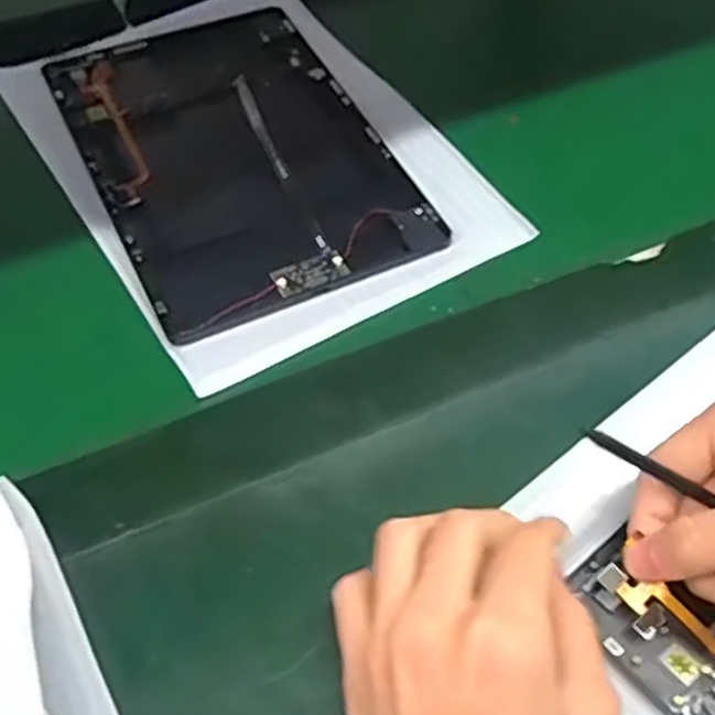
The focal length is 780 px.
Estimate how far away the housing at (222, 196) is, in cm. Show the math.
Opposite edges: (110, 224), (372, 126)
Real size ≈ 15.9 cm
Size in the image = √((372 - 110)² + (224 - 126)²) = 280 px
Distance from the camera = focal length × real size / size in the image = 780 × 15.9 / 280 = 44.3 cm
